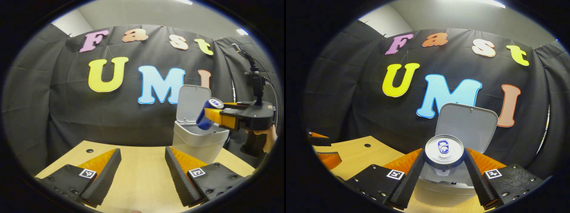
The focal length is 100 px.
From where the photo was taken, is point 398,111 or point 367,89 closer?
point 398,111

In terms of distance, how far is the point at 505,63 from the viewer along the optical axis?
41.4 centimetres

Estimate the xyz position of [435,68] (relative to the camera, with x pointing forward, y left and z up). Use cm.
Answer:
(56.7, -3.7, 28.1)

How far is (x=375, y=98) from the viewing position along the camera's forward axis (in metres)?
0.712

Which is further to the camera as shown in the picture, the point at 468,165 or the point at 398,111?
the point at 398,111

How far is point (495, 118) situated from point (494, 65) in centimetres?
46.9

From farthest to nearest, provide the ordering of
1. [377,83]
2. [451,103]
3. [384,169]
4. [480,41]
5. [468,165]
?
[377,83], [480,41], [451,103], [468,165], [384,169]

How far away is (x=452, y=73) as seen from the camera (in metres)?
0.524

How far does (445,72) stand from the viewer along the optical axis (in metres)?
0.539

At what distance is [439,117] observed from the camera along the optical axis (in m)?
0.276

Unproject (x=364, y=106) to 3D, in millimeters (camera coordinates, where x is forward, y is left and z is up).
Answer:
(743, 600, 1)

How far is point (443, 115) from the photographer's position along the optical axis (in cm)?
26.9

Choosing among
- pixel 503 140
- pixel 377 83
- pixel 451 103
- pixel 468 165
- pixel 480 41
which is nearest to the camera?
pixel 468 165

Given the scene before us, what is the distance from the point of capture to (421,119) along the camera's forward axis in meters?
0.571

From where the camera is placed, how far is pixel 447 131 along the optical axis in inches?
10.73

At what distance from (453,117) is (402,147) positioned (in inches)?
20.95

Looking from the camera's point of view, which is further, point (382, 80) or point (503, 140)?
point (382, 80)

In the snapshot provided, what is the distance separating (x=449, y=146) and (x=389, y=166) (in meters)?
0.092

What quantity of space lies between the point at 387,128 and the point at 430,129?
351 mm

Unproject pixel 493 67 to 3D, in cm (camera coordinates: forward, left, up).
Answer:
(44.4, -40.0, 28.8)

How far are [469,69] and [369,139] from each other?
0.985 meters

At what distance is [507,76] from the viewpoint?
410 millimetres

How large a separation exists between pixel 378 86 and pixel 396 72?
0.665 feet
